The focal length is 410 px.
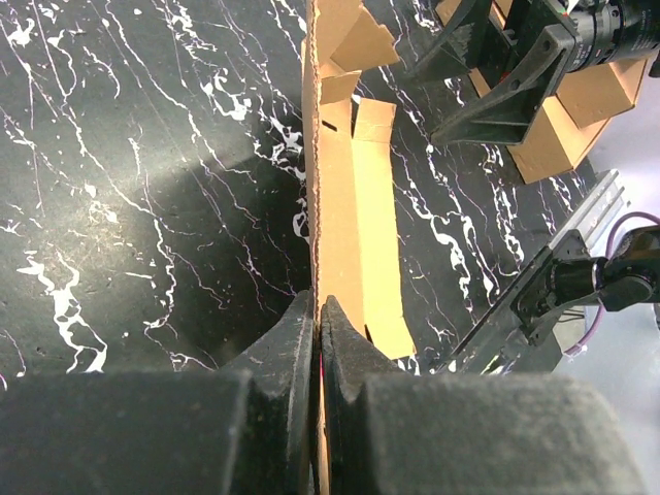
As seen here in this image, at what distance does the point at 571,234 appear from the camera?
58.7cm

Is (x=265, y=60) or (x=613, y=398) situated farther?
(x=613, y=398)

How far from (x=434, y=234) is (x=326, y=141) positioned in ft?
0.56

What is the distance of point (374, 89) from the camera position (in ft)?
1.40

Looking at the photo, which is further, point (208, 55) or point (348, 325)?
point (208, 55)

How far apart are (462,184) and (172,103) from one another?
330 mm

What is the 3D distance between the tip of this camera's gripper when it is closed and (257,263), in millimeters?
190

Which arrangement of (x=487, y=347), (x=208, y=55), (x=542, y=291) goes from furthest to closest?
(x=542, y=291), (x=487, y=347), (x=208, y=55)

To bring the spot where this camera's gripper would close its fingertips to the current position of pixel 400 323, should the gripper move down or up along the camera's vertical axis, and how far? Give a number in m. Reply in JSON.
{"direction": "down", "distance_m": 0.052}

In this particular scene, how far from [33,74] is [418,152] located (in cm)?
34.9

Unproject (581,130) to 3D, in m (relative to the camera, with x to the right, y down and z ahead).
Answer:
(0.339, -0.157, 0.523)

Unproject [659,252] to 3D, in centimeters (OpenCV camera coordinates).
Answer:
(35.6, 0.2, 42.1)

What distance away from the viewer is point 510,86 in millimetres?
311

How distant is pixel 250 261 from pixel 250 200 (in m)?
0.05

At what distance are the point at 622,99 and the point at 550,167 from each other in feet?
0.34

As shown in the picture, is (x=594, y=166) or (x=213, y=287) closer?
(x=213, y=287)

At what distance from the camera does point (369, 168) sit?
15.45 inches

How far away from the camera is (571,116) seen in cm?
51.1

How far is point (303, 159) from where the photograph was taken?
36.7 centimetres

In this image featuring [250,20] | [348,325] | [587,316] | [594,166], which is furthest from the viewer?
[594,166]

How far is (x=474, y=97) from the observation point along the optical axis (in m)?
0.52

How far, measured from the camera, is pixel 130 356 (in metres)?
0.28

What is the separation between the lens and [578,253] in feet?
1.93

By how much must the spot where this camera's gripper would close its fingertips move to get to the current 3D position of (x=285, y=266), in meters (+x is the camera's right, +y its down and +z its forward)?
(-0.030, -0.005, 0.195)

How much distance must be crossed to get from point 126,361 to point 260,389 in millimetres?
272

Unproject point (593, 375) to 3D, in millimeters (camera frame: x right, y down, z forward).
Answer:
(393, 182, 579)

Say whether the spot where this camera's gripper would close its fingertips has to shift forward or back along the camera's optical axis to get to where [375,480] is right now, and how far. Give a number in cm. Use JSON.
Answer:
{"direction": "back", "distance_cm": 11.8}
